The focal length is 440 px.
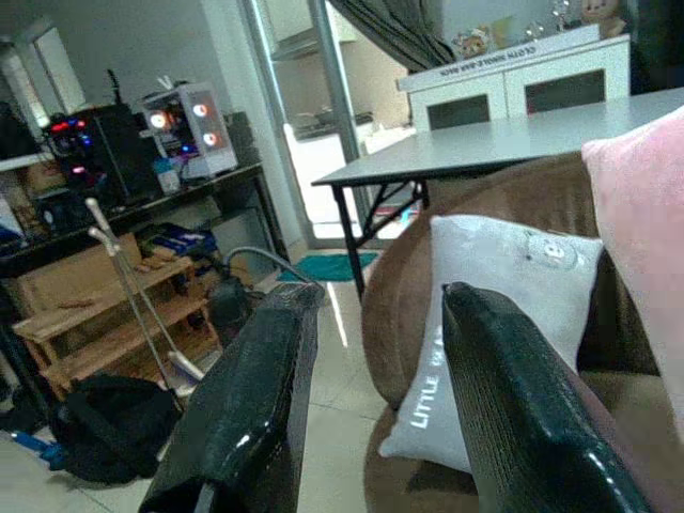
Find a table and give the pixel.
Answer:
(481, 138)

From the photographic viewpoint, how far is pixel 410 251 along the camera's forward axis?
0.786m

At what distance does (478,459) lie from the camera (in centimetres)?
8.1

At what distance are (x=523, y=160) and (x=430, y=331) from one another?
19.15 inches

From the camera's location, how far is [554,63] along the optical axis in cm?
136.4

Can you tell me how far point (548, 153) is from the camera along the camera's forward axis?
0.905 meters

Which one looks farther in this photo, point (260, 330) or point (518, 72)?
point (518, 72)

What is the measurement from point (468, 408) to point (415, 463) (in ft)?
2.093

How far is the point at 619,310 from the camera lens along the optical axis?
28.18 inches

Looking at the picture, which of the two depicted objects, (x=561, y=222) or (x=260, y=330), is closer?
(x=260, y=330)

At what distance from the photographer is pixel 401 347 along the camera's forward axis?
725mm

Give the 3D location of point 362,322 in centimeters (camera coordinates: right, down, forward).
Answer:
(2.7, 11.5, 77.3)

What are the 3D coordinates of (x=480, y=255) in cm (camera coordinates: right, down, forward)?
(20.4, -0.2, 66.9)

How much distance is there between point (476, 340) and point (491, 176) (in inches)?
33.56

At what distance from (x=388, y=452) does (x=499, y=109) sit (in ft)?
4.183

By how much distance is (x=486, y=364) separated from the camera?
0.073 metres

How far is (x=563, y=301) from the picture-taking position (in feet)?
2.030

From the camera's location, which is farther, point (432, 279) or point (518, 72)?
point (518, 72)
